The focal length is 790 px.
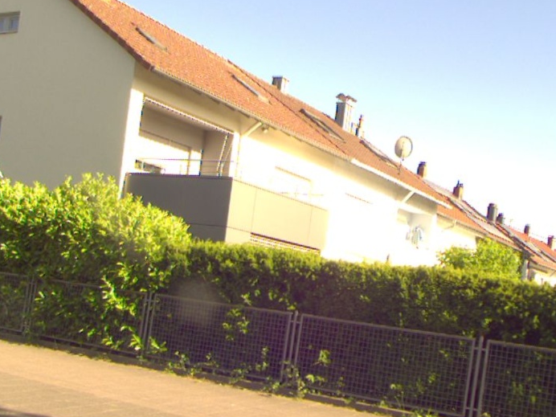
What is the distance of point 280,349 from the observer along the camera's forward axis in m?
10.9

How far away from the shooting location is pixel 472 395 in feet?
30.9

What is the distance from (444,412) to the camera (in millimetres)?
9344

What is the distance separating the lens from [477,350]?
922cm

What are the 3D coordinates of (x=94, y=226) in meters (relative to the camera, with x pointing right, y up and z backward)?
(-2.89, -0.30, -12.60)

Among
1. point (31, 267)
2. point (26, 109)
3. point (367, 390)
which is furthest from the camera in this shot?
point (26, 109)

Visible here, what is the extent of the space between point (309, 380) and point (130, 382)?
240 centimetres

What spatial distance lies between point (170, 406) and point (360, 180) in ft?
67.4

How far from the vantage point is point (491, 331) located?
9209mm

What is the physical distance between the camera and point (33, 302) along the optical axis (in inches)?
510

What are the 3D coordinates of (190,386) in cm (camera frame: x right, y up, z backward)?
(-113, -223, -1012)

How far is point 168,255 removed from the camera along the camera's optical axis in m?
11.8

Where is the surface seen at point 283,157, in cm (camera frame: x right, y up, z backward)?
(17, 142, -2415)

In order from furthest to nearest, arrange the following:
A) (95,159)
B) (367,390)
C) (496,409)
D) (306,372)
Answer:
1. (95,159)
2. (306,372)
3. (367,390)
4. (496,409)

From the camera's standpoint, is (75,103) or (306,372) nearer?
(306,372)

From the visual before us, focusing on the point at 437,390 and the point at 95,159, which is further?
the point at 95,159

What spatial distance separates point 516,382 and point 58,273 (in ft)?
24.8

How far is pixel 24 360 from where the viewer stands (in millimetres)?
10733

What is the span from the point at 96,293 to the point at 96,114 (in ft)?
26.0

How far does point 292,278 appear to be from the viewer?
10684 mm

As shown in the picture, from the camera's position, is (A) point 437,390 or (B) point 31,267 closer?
(A) point 437,390

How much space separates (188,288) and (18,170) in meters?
10.6

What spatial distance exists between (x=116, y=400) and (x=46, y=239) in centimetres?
518
